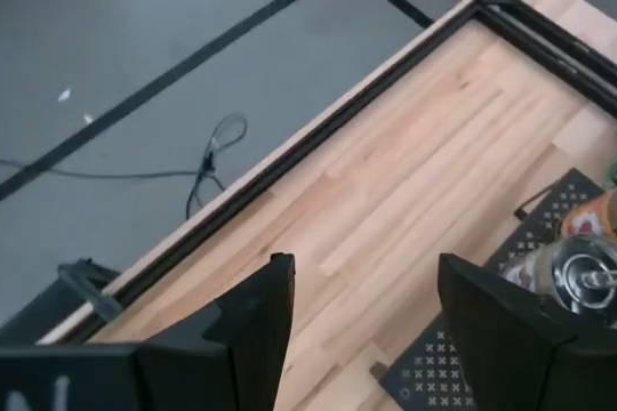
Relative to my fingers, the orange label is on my right.
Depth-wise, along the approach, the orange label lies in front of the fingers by 21.8 cm.
